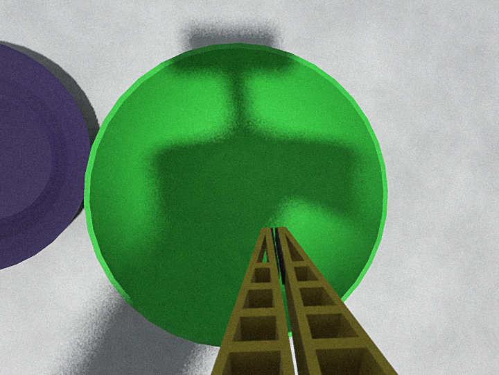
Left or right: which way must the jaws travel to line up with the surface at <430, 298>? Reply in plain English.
To bring the tool in line with the surface at <430, 298>, nudge it right.
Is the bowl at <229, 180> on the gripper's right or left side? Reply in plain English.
Relative to the gripper, the bowl at <229, 180> is on the left.
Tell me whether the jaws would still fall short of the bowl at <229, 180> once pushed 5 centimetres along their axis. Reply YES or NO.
YES
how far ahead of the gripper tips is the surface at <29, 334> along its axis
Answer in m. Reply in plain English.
The remaining forward travel before the fingers are even with the surface at <29, 334> is 0.037 metres.
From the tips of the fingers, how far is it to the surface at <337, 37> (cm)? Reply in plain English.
Straight-line range from the fingertips to the surface at <337, 37>: 19.9 centimetres.
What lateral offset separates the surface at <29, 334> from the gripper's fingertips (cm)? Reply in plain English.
The left/right gap between the gripper fingers and the surface at <29, 334> measures 18.5 centimetres to the left.
